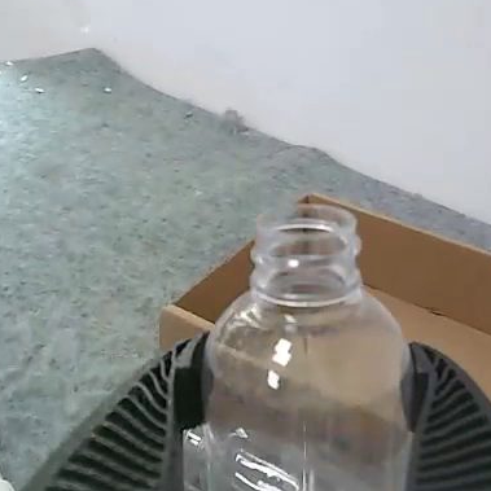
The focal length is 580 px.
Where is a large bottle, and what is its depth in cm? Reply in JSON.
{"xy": [307, 358], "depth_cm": 11.0}
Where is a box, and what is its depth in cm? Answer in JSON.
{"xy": [460, 299], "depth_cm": 35.9}
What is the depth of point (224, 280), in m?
0.305
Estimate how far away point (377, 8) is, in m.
0.492
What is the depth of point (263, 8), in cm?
55.7
